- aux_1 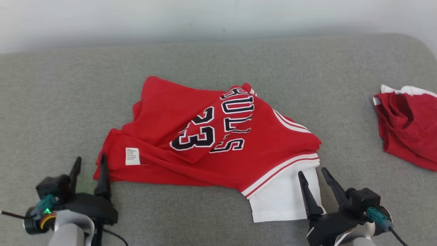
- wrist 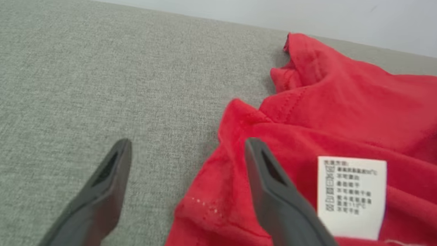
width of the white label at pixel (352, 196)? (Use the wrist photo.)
around 2.8cm

